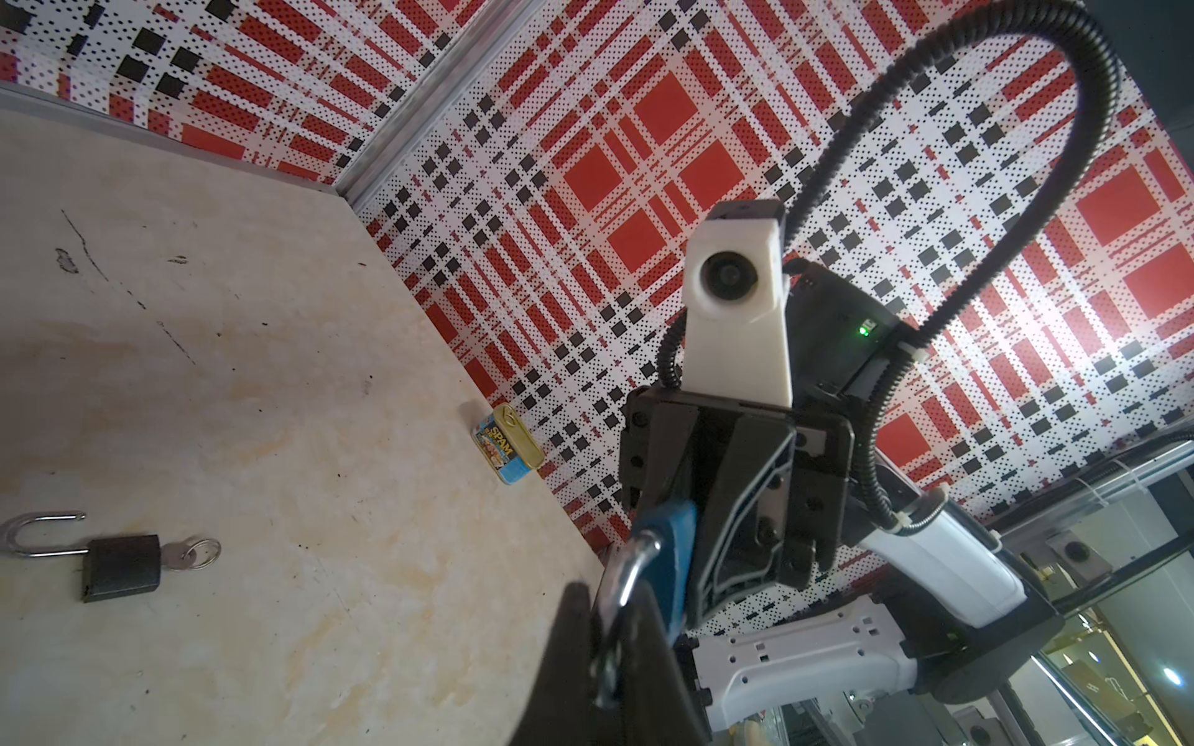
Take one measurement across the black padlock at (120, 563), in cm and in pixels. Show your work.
Real size ≈ 3.2 cm
Edges: (118, 537), (123, 595)
Apparent size = √((123 - 118)² + (595 - 537)²) = 58 px
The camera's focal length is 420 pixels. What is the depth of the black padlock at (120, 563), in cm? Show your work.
Distance from the camera = focal length × real size / apparent size = 420 × 3.2 / 58 = 23.2 cm
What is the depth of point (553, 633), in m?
0.076
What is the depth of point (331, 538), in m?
0.357
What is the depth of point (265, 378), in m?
0.390
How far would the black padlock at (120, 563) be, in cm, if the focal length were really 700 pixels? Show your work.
Distance from the camera = focal length × real size / apparent size = 700 × 3.2 / 58 = 38.6 cm
